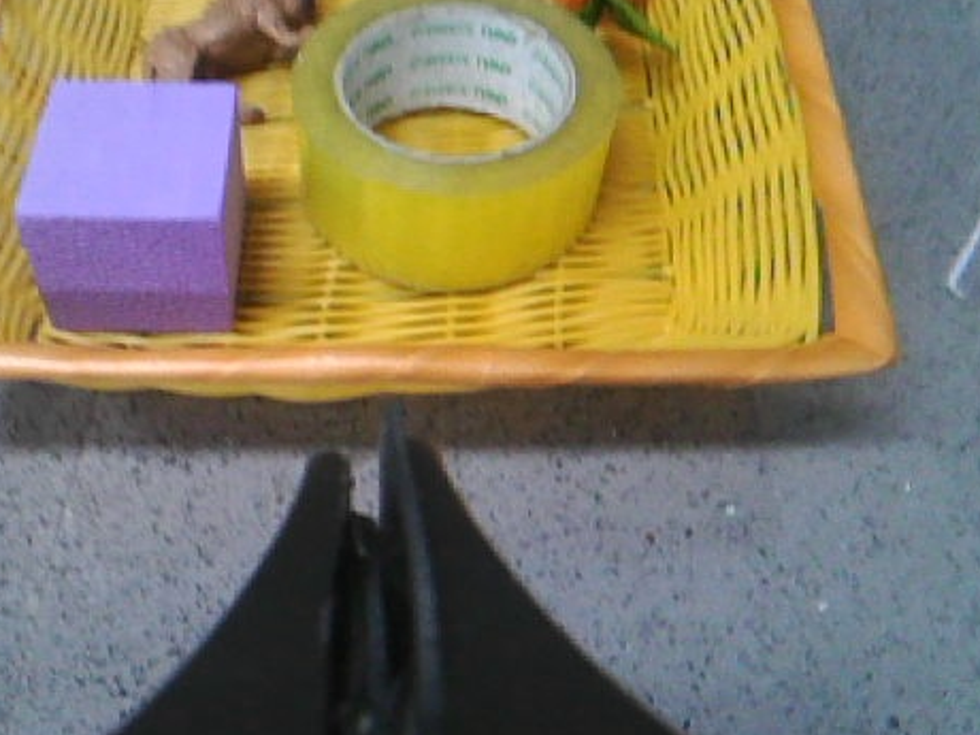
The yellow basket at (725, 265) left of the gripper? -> no
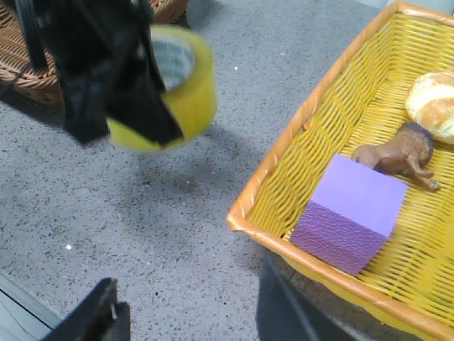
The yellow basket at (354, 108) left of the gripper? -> no
